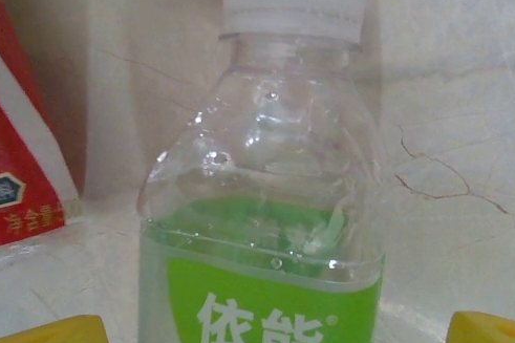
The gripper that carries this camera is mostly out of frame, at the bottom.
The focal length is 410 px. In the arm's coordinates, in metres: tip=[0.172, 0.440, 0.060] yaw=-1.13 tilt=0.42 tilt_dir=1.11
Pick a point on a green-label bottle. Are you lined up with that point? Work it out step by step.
Green-label bottle: at (269, 273)
Where the gripper would land: (275, 335)
Gap right in the picture ≈ 0.002 m
Gap up in the picture ≈ 0.019 m
Picture right, in the arm's axes = (cos(yaw), sin(yaw)) = (cos(-1.13), sin(-1.13)) = (0.427, -0.904)
Picture up, in the arm's axes = (-sin(yaw), cos(yaw)) = (0.904, 0.427)
Move = gap right × picture right + gap up × picture up = 0.002 × (0.427, -0.904) + 0.019 × (0.904, 0.427) = (0.018, 0.006) m
Goal = tip + move = (0.172, 0.440) + (0.018, 0.006) = (0.190, 0.446) m
Distance to move = √(0.018² + 0.006²) = 0.019 m
Lined up (within 0.02 m)? 0.019 < 0.02, so yes
